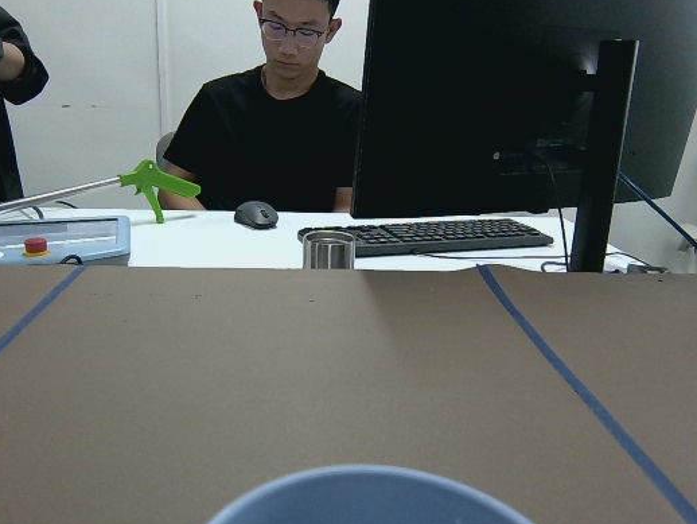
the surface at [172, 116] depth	243.5 centimeters
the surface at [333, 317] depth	51.6 centimeters
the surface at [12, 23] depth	157.8 centimeters
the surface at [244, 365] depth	42.7 centimeters
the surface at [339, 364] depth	43.4 centimeters
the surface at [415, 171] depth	70.7 centimeters
